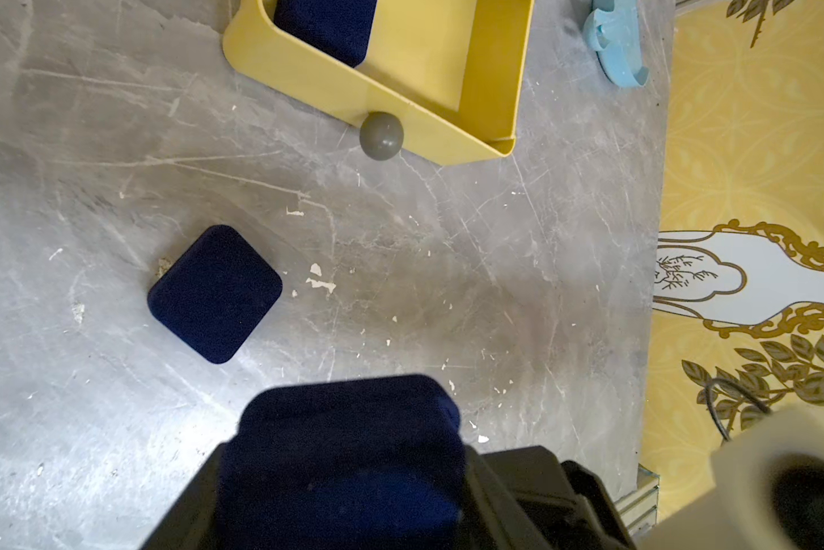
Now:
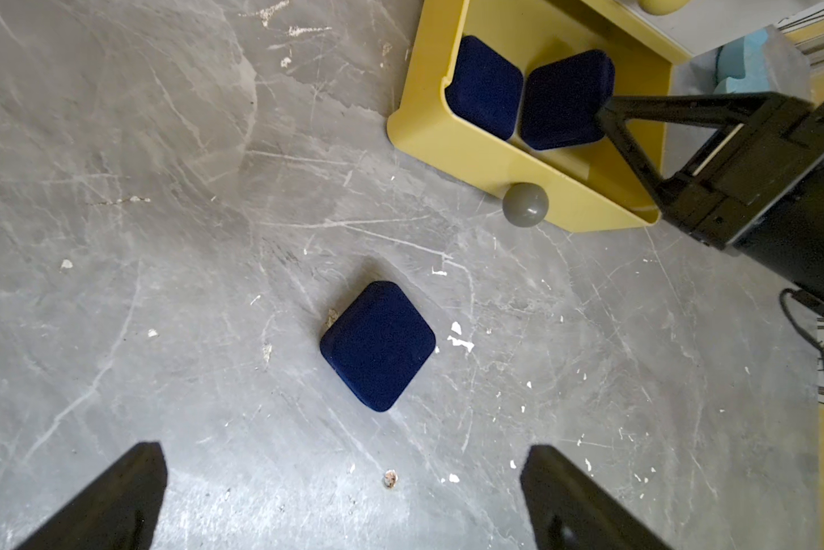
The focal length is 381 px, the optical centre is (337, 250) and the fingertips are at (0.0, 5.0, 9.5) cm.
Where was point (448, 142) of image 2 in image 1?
[287, 65]
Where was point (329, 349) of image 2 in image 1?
[154, 305]
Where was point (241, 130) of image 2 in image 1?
[11, 41]
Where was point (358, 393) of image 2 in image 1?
[194, 347]
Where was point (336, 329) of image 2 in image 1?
[163, 282]
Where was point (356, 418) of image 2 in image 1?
[201, 371]
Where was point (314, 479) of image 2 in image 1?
[153, 439]
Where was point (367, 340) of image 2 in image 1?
[199, 291]
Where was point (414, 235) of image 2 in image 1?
[264, 173]
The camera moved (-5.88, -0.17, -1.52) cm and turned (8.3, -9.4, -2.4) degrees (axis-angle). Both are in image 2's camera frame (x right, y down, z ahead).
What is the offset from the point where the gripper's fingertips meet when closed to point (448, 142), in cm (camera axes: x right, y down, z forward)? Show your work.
In image 1: (287, 65)
Lens distortion: small
Corrected for the turn = (287, 65) rotated by (-8.3, 9.4, 2.4) degrees = (357, 130)
Parallax in x = 357 - 448 = -91 px
Pixels from centre = 357 - 337 = 20 px
Depth = (focal length × move right - pixels from centre × move ahead) / parallax = (381 × (-5.88) - 20 × (-1.52)) / (-91) = (-2240.28 - (-30.4)) / (-91) = -2209.88 / (-91) = 24.3 cm
Right of the camera ≈ 7.1 cm
Down from the camera ≈ -6.4 cm
From the fingertips = (right, down, depth) - fingertips = (7.1, -6.4, 24.3) - (0.0, 5.0, 9.5) = (7.1, -11.4, 14.8) cm
Between the fingers? no
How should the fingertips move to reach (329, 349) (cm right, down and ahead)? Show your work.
In image 1: (154, 305)
Lens distortion: small
Corrected for the turn = (154, 305) rotated by (-8.3, 9.4, 2.4) degrees = (219, 351)
Parallax in x = 219 - 329 = -110 px
Pixels from centre = 219 - 337 = -118 px
Depth = (focal length × move right - pixels from centre × move ahead) / parallax = (381 × (-5.88) - (-118) × (-1.52)) / (-110) = (-2240.28 - 179.36) / (-110) = -2419.64 / (-110) = 22.0 cm
Right of the camera ≈ -0.4 cm
Down from the camera ≈ 5.4 cm
From the fingertips = (right, down, depth) - fingertips = (-0.4, 5.4, 22.0) - (0.0, 5.0, 9.5) = (-0.4, 0.4, 12.5) cm
Between the fingers? no
